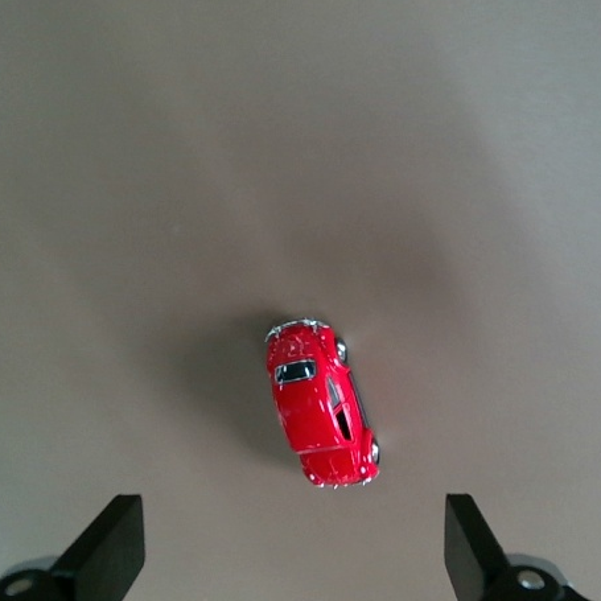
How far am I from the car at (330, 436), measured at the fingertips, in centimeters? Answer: I'd put it at 10.2 cm.
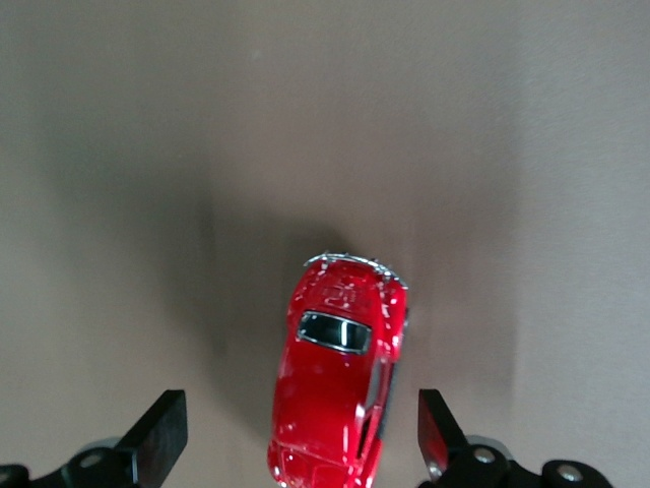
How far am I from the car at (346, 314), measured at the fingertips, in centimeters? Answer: I'd put it at 5.5 cm.
